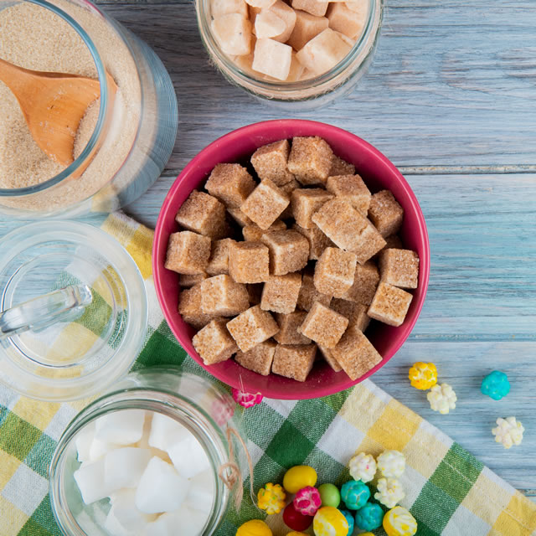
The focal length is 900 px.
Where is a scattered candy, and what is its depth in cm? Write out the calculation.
Location: (508, 431)
Edges: (492, 428), (522, 437)
Span in the image = sqrt((522 - 492)**2 + (437 - 428)**2) = 31 px
Actual span ~ 1.6 cm
Depth = focal length * actual span / span in the image = 900 * 1.6 / 31 = 46.5 cm
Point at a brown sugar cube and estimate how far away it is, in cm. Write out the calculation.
Location: (348, 229)
Edges: (321, 207), (377, 251)
Span in the image = sqrt((377 - 321)**2 + (251 - 207)**2) = 71 px
Actual span ~ 3.2 cm
Depth = focal length * actual span / span in the image = 900 * 3.2 / 71 = 40.6 cm
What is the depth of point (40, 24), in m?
0.40
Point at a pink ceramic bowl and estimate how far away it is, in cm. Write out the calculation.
Location: (371, 177)
Edges: (291, 119), (291, 398)
Span in the image = 398 - 119 = 279 px
Actual span ~ 12.8 cm
Depth = focal length * actual span / span in the image = 900 * 12.8 / 279 = 41.3 cm
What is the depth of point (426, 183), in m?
0.46
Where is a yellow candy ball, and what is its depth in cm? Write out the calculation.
Location: (299, 478)
Edges: (283, 485), (316, 471)
Span in the image = sqrt((316 - 283)**2 + (485 - 471)**2) = 36 px
Actual span ~ 1.8 cm
Depth = focal length * actual span / span in the image = 900 * 1.8 / 36 = 45.0 cm
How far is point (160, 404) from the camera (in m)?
0.41
